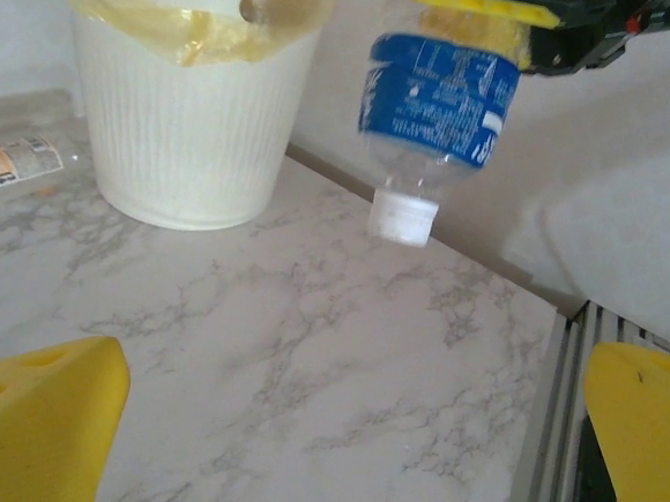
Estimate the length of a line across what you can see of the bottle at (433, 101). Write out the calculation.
Actual span ≈ 10.2 cm
Opposite edges: (388, 239), (463, 11)
Apparent span = √((463 - 388)² + (239 - 11)²) = 240 px
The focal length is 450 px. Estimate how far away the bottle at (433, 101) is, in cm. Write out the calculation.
Depth = focal length · actual span / apparent span = 450 · 10.2 / 240 = 19.1 cm
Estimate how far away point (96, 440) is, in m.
0.086
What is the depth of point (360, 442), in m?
0.372
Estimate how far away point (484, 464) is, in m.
0.387
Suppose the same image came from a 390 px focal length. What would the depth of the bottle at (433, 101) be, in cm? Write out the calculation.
Depth = focal length · actual span / apparent span = 390 · 10.2 / 240 = 16.6 cm
